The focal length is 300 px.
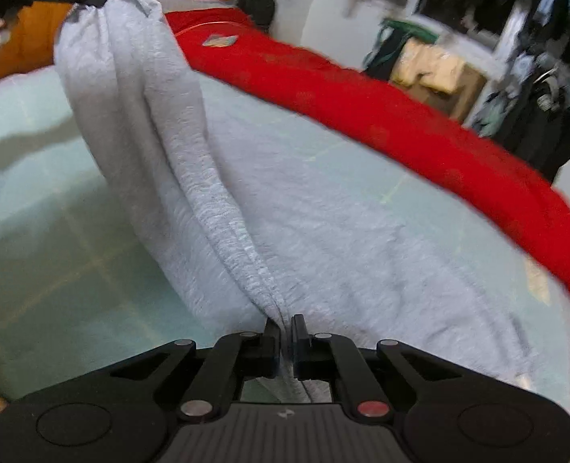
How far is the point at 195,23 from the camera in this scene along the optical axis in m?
0.913

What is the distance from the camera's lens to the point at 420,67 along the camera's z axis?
143.9 centimetres

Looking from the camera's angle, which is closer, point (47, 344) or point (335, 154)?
point (47, 344)

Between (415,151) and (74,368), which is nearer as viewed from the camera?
(74,368)

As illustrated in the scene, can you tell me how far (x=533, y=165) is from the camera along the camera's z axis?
1068 millimetres

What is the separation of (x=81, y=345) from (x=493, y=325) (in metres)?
0.490

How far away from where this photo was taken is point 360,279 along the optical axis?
0.332 metres

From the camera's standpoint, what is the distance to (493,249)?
0.519 metres

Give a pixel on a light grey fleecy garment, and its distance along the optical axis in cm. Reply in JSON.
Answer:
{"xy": [296, 200], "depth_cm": 42.2}

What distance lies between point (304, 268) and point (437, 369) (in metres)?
0.254

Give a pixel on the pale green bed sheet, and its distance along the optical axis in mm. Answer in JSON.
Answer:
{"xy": [55, 233], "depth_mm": 275}

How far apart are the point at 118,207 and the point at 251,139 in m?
0.286

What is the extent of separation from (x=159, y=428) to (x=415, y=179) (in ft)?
2.229

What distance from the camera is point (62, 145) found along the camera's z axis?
1.298 feet

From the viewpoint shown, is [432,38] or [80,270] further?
[432,38]

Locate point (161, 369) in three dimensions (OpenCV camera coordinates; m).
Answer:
(-0.034, 0.038, 0.071)

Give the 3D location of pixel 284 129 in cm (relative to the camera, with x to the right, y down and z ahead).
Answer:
(-0.1, -22.3, 62.3)

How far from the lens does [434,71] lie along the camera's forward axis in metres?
1.395

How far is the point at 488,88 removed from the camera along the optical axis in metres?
1.466

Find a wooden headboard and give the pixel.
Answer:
(34, 40)
